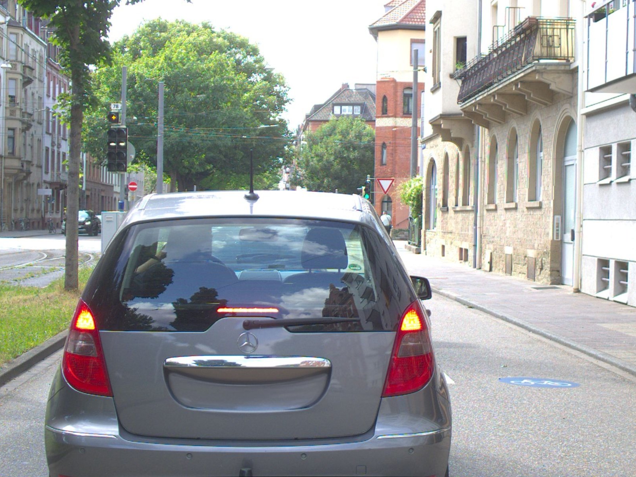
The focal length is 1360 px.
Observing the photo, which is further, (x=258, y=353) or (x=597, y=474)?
(x=597, y=474)

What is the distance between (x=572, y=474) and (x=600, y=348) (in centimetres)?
818

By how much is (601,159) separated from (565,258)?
386 centimetres

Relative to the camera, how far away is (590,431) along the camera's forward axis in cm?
985

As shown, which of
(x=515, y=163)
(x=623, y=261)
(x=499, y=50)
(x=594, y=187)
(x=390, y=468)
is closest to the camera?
(x=390, y=468)

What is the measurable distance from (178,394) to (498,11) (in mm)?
34565

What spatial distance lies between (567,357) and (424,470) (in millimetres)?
10049

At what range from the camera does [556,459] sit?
28.3 feet

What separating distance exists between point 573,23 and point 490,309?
23.7 ft

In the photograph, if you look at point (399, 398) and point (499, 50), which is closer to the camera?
point (399, 398)

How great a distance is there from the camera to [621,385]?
41.9ft

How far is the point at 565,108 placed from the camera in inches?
1168

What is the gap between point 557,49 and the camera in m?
27.6

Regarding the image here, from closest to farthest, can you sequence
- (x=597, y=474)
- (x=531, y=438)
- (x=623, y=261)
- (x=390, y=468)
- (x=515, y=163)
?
(x=390, y=468) → (x=597, y=474) → (x=531, y=438) → (x=623, y=261) → (x=515, y=163)

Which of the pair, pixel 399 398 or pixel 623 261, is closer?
pixel 399 398

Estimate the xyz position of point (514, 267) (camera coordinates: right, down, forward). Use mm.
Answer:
(5128, 759, 35487)

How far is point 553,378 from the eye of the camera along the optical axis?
1322cm

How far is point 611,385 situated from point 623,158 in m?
12.7

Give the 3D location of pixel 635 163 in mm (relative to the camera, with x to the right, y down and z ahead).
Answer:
(5606, -1323, 24123)

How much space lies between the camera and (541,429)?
9.80 m

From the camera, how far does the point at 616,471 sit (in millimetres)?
8409

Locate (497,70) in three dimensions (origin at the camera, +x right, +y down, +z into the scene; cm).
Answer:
(447, -415, 3395)

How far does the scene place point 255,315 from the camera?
232 inches
